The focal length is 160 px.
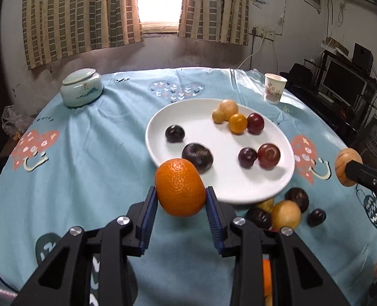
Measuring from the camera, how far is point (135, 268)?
13.8cm

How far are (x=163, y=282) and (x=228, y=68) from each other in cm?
124.6

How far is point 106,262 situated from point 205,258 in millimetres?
143

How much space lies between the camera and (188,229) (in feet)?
0.592

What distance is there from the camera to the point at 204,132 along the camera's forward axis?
305 mm

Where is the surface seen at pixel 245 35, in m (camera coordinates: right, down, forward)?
(0.373, -0.740, 0.791)

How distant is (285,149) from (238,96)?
0.234 meters

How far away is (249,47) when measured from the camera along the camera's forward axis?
37.32 inches

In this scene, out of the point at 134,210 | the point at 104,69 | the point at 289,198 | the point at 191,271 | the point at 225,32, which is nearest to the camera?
the point at 134,210

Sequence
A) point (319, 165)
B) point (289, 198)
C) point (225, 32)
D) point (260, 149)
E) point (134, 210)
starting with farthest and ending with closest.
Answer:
point (225, 32)
point (319, 165)
point (260, 149)
point (289, 198)
point (134, 210)

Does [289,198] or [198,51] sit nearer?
[289,198]

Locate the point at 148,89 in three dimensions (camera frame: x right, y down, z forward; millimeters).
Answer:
(-114, -184, 435)

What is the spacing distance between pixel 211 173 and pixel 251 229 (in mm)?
165

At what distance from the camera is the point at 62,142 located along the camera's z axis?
26.2 centimetres

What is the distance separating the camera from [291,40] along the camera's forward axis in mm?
909

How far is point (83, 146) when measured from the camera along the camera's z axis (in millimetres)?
260

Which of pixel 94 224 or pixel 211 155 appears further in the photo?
pixel 211 155

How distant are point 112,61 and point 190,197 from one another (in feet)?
3.629

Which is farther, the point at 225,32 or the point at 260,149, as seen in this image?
the point at 225,32

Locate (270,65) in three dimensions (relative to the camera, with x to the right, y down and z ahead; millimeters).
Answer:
(677, -706, 1062)

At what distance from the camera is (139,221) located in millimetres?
77

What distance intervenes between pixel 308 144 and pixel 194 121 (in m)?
0.276

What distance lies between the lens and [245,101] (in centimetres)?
41.5
